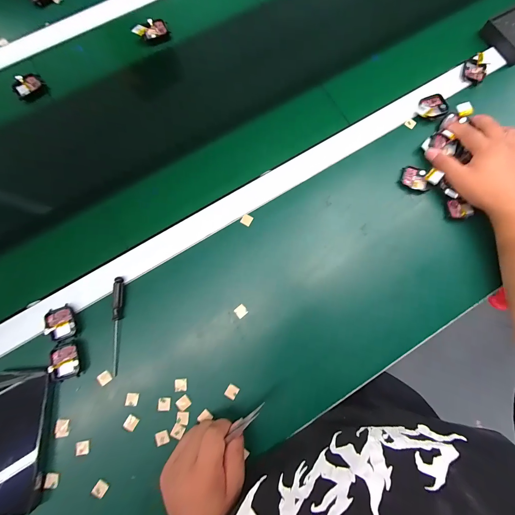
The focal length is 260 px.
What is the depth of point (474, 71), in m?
0.435
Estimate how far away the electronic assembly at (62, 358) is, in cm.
34.5
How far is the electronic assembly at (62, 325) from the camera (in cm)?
35.4
